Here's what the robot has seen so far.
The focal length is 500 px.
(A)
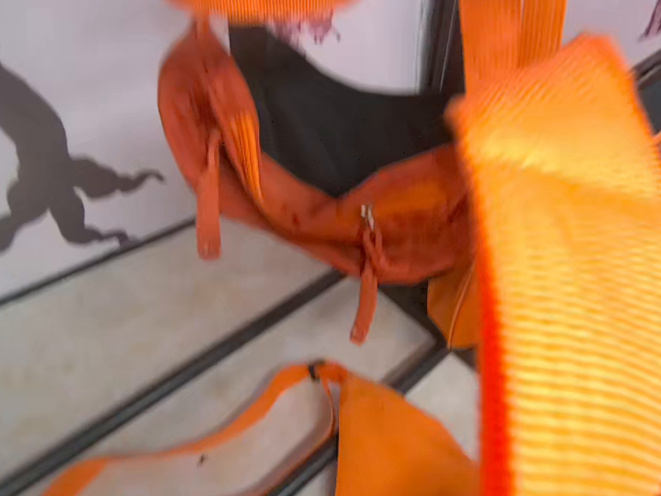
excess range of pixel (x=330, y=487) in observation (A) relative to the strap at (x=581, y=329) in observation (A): 39.5 cm
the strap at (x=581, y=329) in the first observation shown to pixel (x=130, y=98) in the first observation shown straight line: 65.6 cm
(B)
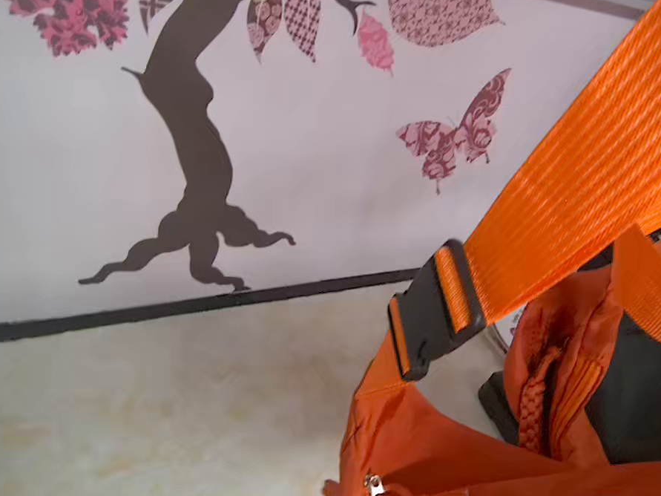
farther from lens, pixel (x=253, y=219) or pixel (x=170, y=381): Pixel (x=253, y=219)
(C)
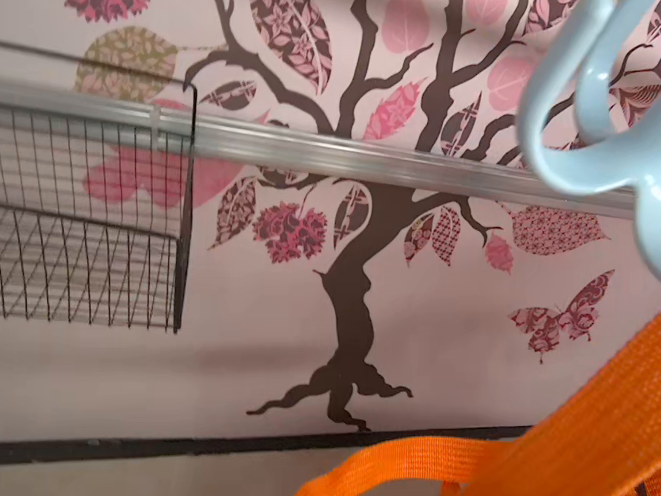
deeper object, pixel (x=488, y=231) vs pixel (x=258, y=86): Pixel (x=488, y=231)
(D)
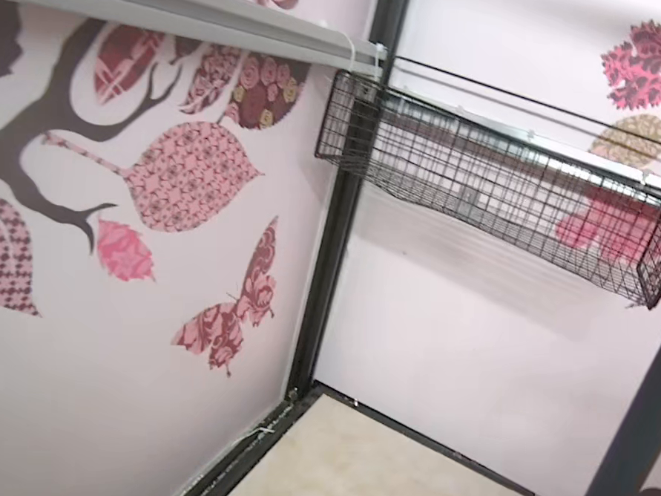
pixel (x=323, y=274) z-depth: 70.9 cm
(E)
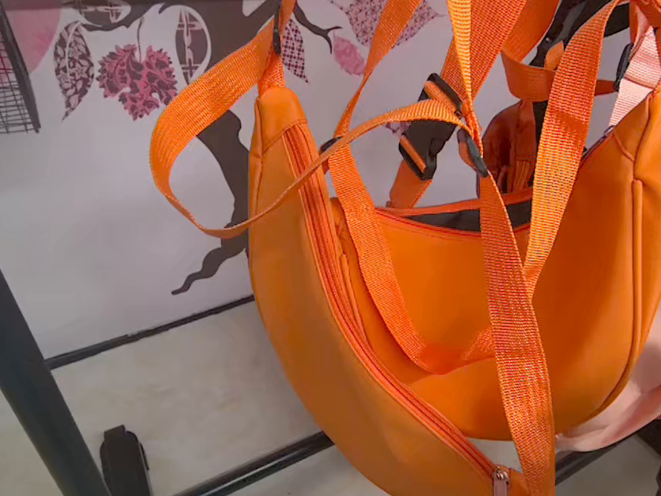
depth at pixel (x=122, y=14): 59.8 cm
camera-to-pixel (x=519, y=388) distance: 26.5 cm
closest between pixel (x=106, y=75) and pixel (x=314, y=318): Pixel (x=314, y=318)
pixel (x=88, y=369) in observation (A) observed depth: 54.4 cm
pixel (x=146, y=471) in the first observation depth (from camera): 46.5 cm
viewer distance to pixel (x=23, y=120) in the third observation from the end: 46.4 cm
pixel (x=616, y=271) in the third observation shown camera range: 72.6 cm
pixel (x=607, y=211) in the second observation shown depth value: 14.6 cm
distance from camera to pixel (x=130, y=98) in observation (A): 63.4 cm
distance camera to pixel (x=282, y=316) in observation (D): 67.7 cm
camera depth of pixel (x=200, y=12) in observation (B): 48.3 cm
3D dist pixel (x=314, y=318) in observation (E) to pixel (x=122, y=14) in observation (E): 43.3 cm
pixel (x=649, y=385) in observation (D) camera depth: 21.5 cm
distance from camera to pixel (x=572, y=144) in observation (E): 28.1 cm
